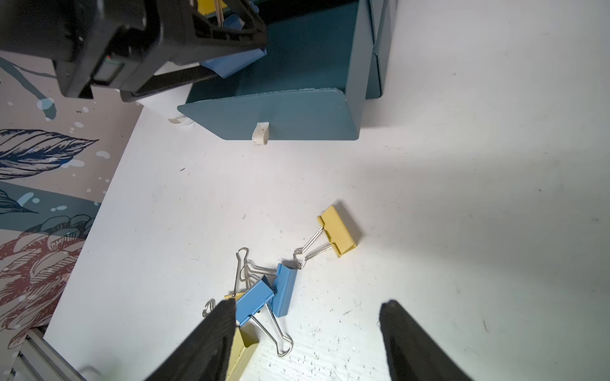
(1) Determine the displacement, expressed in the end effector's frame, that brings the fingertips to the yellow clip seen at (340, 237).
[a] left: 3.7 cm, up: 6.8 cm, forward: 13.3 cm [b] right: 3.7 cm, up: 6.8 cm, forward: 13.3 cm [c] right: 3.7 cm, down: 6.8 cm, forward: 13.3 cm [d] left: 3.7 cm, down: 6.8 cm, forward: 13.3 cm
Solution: [c] right: 3.7 cm, down: 6.8 cm, forward: 13.3 cm
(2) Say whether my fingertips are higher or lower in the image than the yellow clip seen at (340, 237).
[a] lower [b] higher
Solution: [a] lower
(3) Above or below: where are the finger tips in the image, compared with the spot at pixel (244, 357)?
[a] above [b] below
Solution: [a] above
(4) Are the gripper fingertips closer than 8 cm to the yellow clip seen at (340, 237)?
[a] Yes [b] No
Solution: [b] No
